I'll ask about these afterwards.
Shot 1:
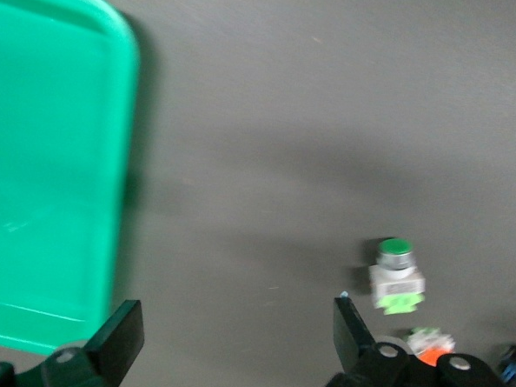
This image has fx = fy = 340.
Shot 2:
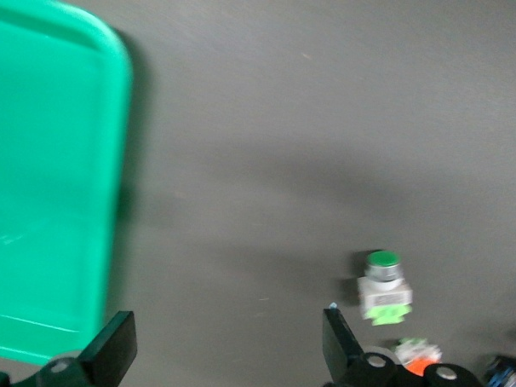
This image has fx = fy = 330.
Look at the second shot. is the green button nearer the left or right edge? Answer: Right
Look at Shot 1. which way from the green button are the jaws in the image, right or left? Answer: Left
